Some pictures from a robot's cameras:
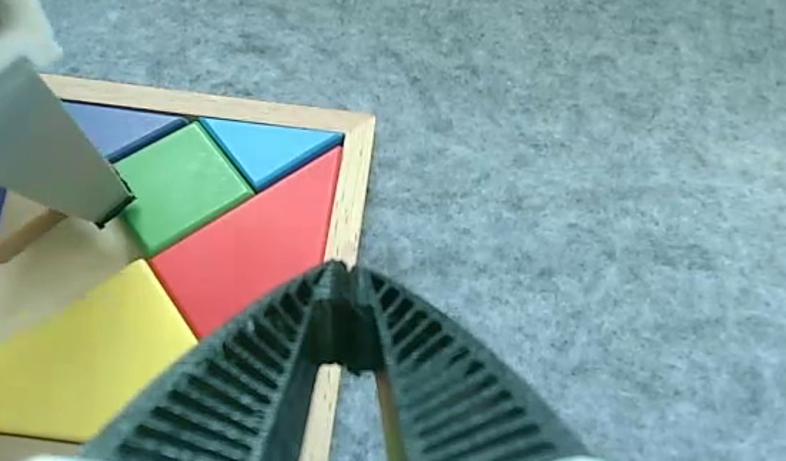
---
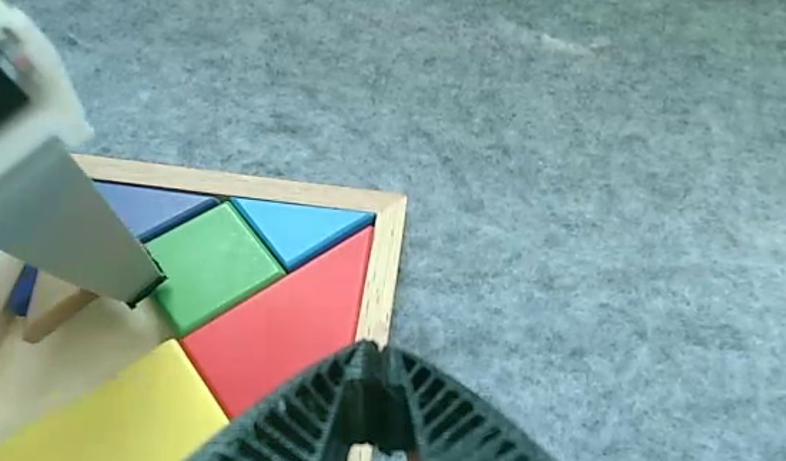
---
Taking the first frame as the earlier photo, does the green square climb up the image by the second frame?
no

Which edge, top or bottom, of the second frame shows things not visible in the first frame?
top

